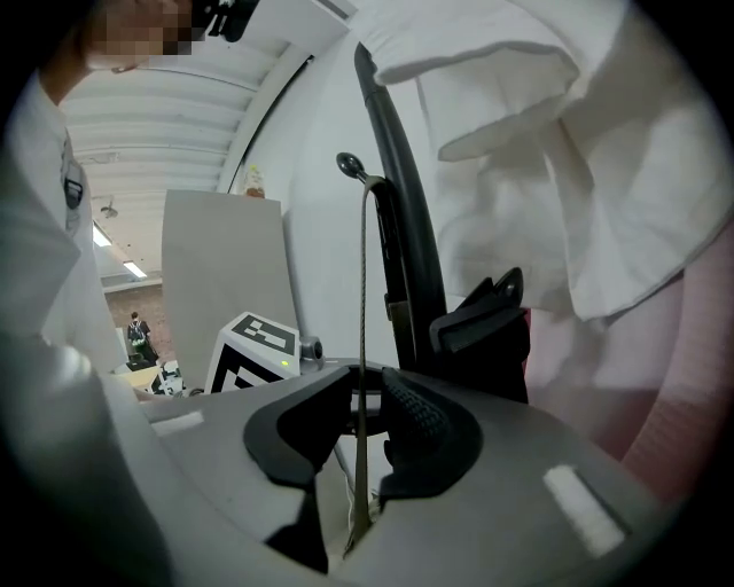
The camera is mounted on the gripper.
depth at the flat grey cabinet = 410 mm
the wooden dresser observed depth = no wooden dresser in this image
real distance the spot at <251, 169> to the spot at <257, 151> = 634 mm
